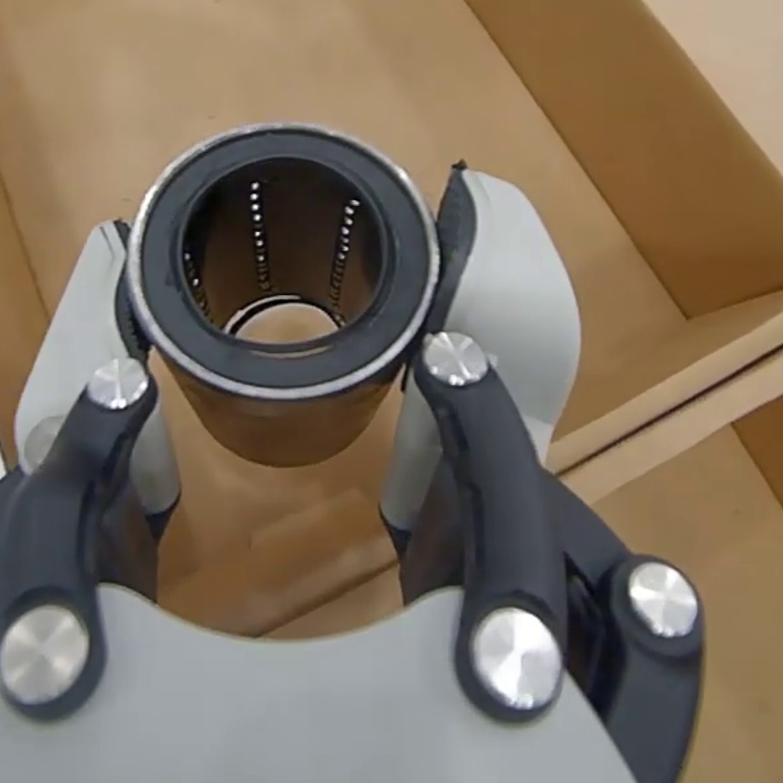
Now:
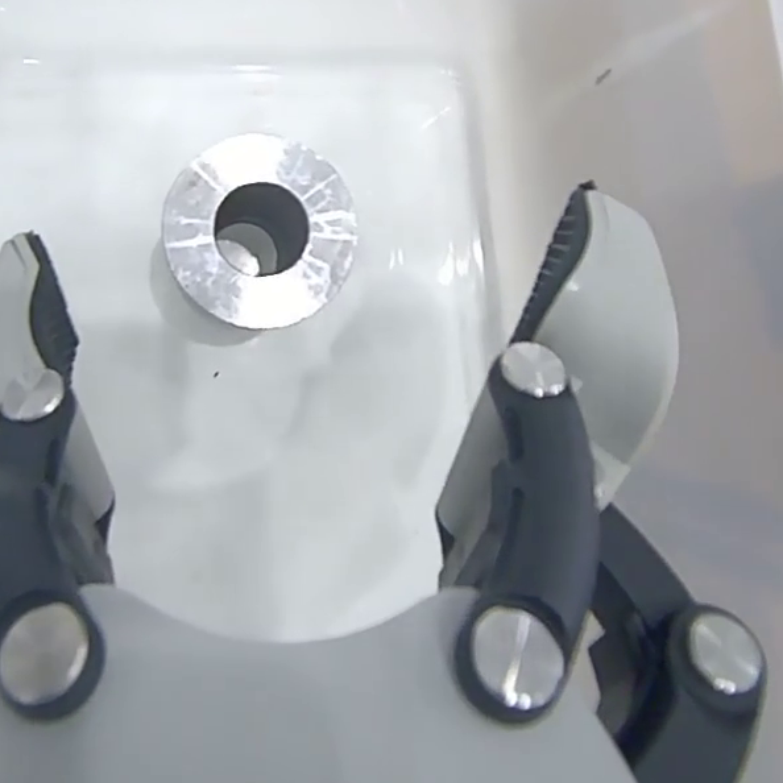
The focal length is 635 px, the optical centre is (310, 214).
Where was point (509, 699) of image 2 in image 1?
on the gripper
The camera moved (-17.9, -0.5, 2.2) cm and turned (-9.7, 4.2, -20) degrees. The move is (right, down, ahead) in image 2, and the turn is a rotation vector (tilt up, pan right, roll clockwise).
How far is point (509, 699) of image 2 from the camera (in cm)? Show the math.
Match in image 1: it moves with the camera, so can't triangulate
Estimated depth ≈ 5.2 cm
